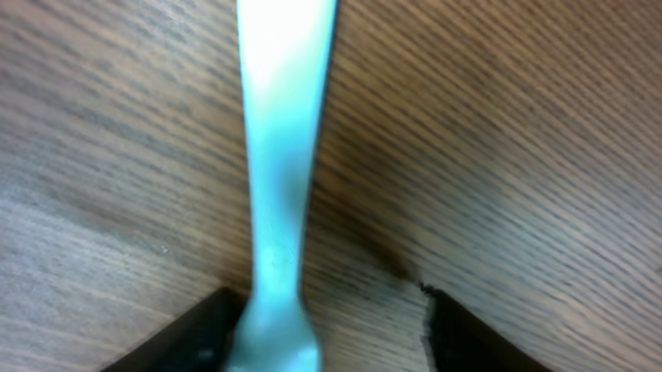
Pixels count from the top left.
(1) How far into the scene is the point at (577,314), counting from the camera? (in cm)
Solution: Estimated at 11.9 centimeters.
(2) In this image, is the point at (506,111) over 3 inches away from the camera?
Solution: Yes.
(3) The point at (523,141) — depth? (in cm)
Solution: About 9.6 centimeters.
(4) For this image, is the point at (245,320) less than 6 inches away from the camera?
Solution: Yes.
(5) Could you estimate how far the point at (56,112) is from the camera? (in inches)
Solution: About 3.1 inches from the camera.
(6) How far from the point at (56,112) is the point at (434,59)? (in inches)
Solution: roughly 3.6 inches
